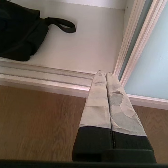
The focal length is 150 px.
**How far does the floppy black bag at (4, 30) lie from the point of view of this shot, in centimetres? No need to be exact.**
78 cm.

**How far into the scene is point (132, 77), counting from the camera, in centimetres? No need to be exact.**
55 cm.

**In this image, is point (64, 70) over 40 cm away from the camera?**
Yes.

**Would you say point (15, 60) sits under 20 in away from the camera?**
No.

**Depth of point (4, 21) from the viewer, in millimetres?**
817 mm.

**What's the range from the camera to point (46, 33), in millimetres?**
851 mm.

